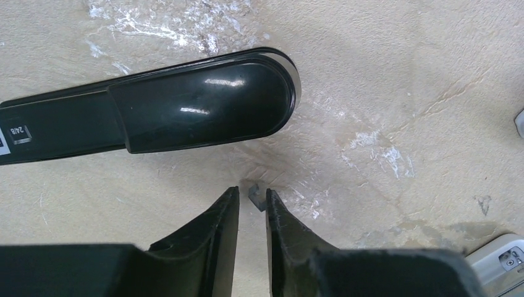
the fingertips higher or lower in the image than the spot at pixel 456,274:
higher
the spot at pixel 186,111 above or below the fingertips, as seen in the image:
above
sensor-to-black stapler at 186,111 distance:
9 centimeters
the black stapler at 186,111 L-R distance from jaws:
2 centimeters to the left
